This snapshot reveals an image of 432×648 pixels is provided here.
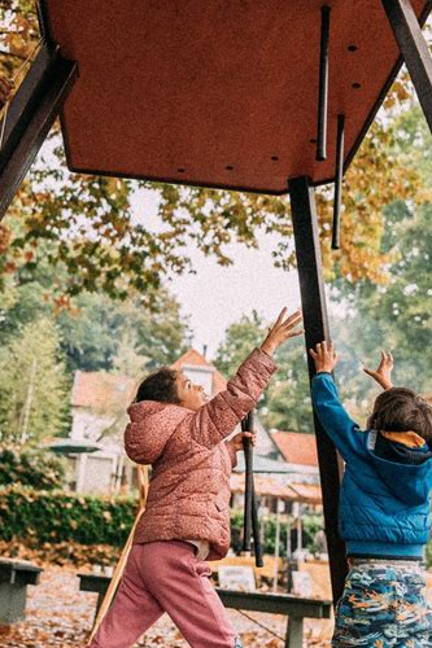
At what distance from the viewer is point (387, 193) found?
11.9 meters

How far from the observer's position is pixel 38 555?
65.2ft

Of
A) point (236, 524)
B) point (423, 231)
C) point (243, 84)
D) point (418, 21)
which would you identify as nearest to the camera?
point (418, 21)

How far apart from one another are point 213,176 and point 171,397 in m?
1.92

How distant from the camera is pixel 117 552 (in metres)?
20.5

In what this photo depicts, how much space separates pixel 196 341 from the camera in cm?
5050

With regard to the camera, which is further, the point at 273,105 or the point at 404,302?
the point at 404,302

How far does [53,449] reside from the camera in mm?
21300

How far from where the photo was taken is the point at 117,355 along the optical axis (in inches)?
2054

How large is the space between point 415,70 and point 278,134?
182 cm

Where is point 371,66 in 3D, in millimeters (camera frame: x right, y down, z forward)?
(683, -1128, 4043)

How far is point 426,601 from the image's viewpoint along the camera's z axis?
369 centimetres

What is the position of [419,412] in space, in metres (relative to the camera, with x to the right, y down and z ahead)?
(0.81, 0.35, 3.74)

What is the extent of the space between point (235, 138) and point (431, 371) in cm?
3895

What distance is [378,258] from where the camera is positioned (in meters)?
12.8

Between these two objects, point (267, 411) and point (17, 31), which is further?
point (267, 411)

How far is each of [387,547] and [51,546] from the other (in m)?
17.6

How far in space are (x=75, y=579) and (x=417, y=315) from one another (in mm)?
29418

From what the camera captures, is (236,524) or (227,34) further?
(236,524)

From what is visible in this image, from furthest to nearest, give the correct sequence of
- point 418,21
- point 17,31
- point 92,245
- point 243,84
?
point 92,245, point 17,31, point 243,84, point 418,21

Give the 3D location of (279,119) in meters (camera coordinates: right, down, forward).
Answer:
(0.32, -1.04, 4.69)

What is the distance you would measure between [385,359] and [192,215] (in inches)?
332

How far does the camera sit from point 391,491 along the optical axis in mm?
3733
